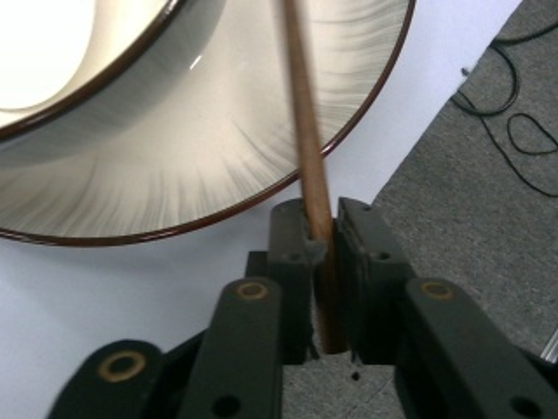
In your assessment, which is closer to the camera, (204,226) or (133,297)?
(204,226)

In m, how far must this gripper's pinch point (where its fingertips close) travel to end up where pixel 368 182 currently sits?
0.039

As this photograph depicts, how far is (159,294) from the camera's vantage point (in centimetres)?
13.2

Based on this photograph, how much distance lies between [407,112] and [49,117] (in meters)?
0.120

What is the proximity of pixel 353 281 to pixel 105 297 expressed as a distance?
0.299 ft

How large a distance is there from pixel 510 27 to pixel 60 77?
3.404 feet

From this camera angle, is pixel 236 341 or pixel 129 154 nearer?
pixel 236 341

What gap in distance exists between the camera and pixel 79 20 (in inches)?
4.38

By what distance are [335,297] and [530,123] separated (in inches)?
38.67

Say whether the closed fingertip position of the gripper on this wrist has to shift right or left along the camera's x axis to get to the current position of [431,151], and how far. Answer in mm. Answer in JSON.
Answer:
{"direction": "right", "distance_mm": 327}

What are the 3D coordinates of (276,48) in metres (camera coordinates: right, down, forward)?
(-0.001, -0.054, 0.127)

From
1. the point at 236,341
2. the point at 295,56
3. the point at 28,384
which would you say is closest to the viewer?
the point at 236,341

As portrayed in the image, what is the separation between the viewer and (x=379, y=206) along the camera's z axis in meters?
0.815

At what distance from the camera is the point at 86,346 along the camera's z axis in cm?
12.9

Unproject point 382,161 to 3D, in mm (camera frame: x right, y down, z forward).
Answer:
(39, -18, 141)

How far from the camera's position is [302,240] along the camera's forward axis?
0.276ft

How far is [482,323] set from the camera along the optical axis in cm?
6.0

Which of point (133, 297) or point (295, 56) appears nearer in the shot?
point (295, 56)

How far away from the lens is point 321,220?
9.4cm

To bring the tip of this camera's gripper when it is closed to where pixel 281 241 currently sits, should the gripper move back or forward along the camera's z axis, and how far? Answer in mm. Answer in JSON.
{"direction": "back", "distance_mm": 29}

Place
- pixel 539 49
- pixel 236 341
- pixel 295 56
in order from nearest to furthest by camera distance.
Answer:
pixel 236 341 → pixel 295 56 → pixel 539 49

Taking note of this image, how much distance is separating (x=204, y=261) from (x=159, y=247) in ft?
0.053

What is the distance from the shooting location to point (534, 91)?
33.92 inches

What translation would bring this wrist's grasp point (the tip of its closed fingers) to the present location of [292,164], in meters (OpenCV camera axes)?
(-0.008, -0.020, 0.001)

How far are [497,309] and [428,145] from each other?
1.316 feet

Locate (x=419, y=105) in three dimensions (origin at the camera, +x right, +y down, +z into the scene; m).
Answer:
(0.054, -0.040, 0.144)

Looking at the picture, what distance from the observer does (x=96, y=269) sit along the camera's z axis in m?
0.130
